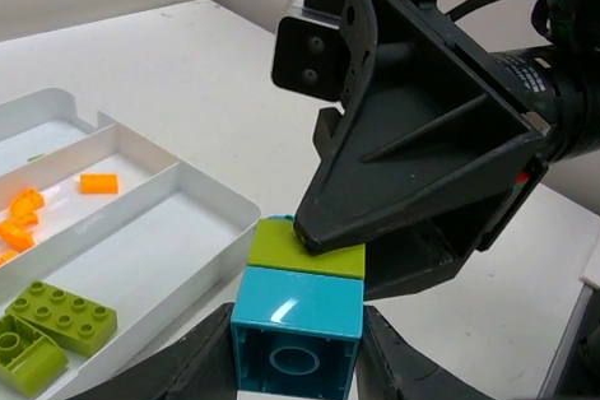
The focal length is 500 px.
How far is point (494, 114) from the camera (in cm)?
16.1
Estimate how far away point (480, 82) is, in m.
0.164
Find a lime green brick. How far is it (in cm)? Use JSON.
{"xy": [278, 249], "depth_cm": 13.9}
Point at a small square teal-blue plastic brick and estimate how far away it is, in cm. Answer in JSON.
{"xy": [294, 319], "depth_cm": 12.3}
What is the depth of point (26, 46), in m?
0.583
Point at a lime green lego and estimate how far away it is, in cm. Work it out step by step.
Location: (12, 349)
Edges: (0, 378), (35, 329)
Size in the image = √((35 - 0)² + (378 - 329)²) = 60 px
Real size ≈ 3.5 cm
Distance from the camera = focal length × real size / size in the image = 500 × 3.5 / 60 = 29.2 cm
